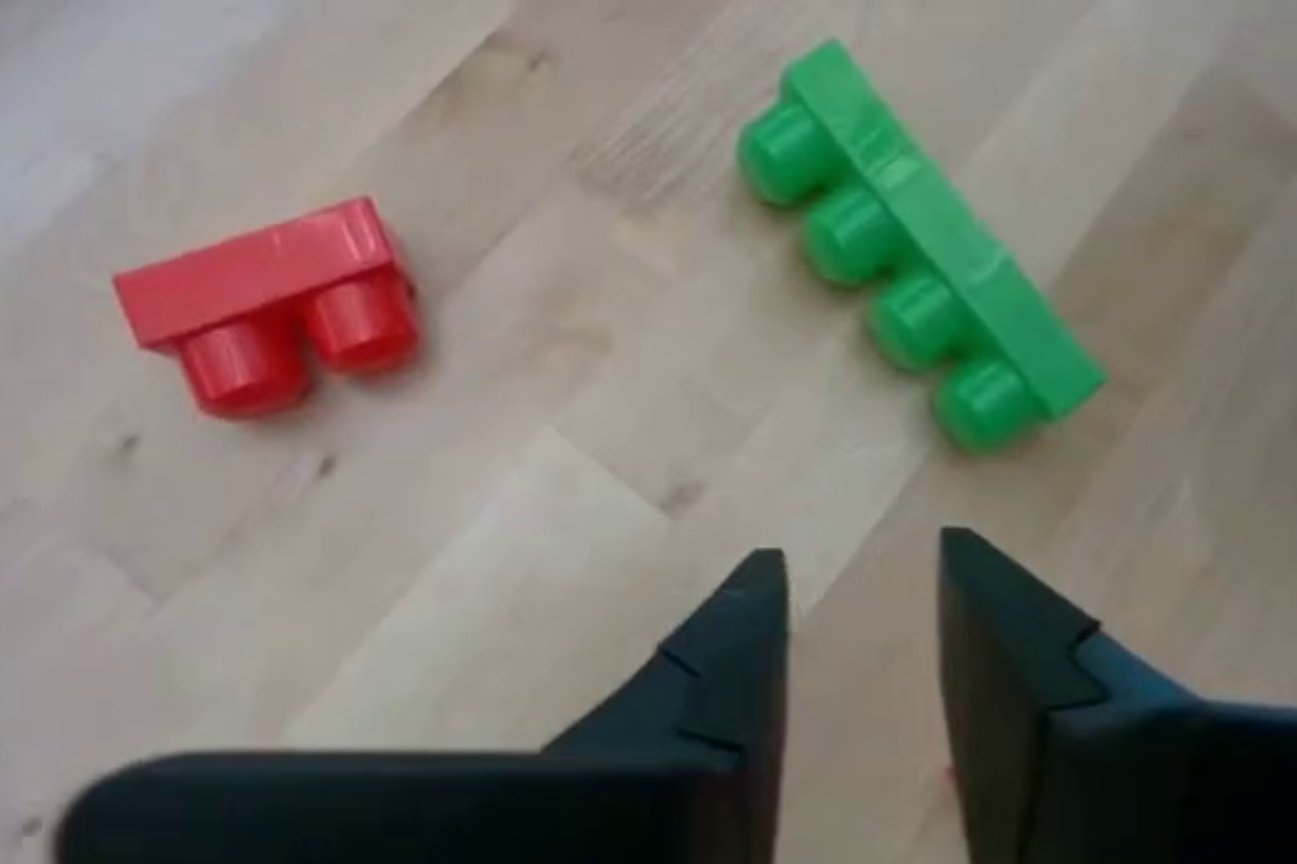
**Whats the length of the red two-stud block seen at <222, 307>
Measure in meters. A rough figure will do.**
0.06m

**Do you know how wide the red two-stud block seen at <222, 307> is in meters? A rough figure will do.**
0.04m

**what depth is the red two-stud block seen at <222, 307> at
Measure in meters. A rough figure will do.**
0.18m

